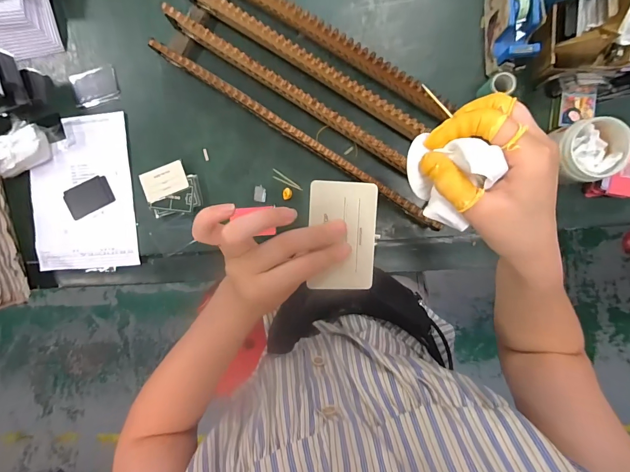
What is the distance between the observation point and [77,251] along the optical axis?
67.4cm

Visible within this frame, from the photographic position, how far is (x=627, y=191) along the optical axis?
0.570m

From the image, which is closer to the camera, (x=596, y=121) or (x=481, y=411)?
(x=481, y=411)

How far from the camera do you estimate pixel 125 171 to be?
2.178 feet

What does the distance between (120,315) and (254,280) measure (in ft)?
4.821

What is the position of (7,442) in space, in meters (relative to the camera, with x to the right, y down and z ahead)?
(-1.413, 0.951, 1.590)

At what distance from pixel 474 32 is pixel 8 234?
3.088ft

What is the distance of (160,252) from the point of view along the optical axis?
663 millimetres

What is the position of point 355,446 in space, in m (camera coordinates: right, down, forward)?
(0.030, 0.154, 0.253)

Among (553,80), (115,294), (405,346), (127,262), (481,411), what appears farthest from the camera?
(115,294)

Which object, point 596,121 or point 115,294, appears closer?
point 596,121

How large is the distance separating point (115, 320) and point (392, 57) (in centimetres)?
146.6

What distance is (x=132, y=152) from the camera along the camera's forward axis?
65.7cm

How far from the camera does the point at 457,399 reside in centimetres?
26.9

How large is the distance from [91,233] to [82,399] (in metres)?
1.226

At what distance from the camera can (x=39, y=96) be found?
65.1 centimetres

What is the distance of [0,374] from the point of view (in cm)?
155.8

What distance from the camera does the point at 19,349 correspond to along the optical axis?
1.549 meters

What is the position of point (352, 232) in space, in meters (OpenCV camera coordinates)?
(0.030, -0.003, 0.275)

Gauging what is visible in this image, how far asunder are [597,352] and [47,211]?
180.2cm

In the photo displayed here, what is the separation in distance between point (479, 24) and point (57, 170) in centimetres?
81.8

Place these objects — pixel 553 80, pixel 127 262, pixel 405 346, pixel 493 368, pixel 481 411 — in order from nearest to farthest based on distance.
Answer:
pixel 481 411 → pixel 405 346 → pixel 553 80 → pixel 127 262 → pixel 493 368

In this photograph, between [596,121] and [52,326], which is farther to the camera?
[52,326]
